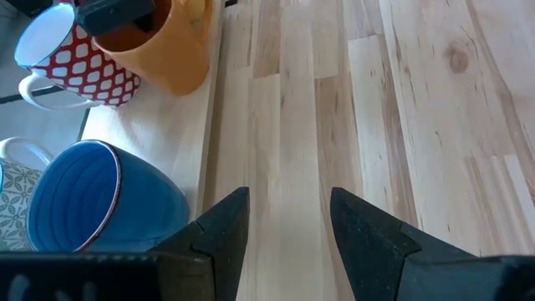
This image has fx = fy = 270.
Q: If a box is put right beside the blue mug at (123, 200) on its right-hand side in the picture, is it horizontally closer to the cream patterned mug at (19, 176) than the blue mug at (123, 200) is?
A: No
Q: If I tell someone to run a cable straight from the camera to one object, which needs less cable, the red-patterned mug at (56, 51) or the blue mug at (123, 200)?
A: The blue mug
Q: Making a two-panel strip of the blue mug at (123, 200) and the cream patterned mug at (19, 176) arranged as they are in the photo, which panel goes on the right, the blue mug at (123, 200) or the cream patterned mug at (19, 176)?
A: The blue mug
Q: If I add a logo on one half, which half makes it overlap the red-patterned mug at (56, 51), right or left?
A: Left
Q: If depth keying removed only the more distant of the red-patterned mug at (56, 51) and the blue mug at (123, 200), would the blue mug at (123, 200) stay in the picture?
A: Yes
